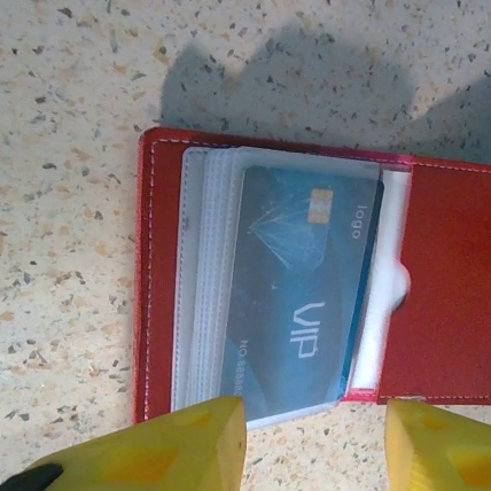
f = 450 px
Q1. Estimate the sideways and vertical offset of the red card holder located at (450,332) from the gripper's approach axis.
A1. right 5.8 cm / down 4.2 cm

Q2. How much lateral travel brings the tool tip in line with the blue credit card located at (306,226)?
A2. left 0.3 cm

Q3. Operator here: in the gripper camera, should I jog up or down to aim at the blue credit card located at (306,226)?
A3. up

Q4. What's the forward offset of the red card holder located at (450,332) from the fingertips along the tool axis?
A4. 8.9 cm

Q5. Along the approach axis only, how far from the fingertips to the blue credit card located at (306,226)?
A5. 6.3 cm

